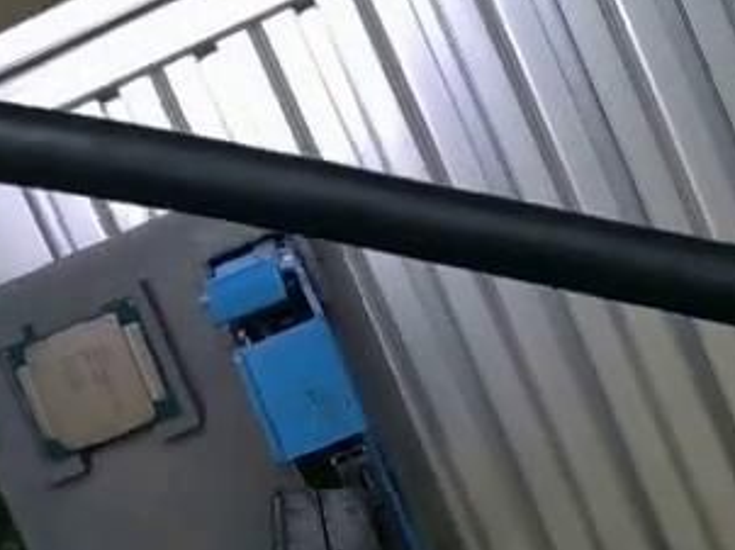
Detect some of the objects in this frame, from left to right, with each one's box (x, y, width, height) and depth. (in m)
1. computer processor chip: [2, 299, 176, 161], 0.345 m
2. blue plastic part: [204, 246, 83, 80], 0.196 m
3. blue plastic part: [234, 319, 134, 143], 0.200 m

